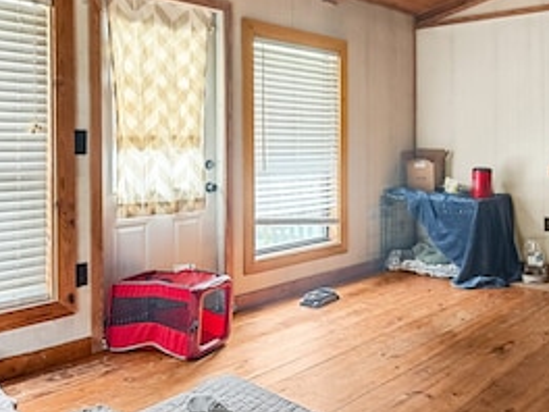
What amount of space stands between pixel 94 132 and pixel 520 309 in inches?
116

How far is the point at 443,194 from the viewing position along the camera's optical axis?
5015 millimetres

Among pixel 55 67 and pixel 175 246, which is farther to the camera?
pixel 175 246

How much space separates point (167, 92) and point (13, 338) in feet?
5.08

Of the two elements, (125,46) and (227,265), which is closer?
(125,46)

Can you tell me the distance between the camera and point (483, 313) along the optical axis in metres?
3.91

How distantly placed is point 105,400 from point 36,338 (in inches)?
25.5

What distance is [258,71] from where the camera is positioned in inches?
171

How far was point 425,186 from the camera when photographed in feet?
17.4

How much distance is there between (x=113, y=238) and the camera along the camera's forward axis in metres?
3.68

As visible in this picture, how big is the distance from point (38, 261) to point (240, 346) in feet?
3.83

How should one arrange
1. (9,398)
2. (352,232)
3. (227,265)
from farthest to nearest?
(352,232) > (227,265) > (9,398)

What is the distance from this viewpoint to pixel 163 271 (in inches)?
152

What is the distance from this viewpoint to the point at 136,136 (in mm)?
3667

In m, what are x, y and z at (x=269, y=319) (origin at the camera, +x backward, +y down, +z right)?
(-4.10, 0.73, 0.00)

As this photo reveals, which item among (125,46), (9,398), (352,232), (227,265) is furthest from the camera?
(352,232)

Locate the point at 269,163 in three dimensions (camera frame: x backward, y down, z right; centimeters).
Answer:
(-446, -33, -1)

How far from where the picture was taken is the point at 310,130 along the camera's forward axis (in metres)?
4.75

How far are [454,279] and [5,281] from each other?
10.3ft

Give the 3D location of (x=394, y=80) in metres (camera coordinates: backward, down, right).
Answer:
(-5.41, -1.20, 1.15)

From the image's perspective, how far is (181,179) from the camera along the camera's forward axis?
12.9 feet

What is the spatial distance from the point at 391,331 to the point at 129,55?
7.46ft

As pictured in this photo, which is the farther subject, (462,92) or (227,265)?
(462,92)
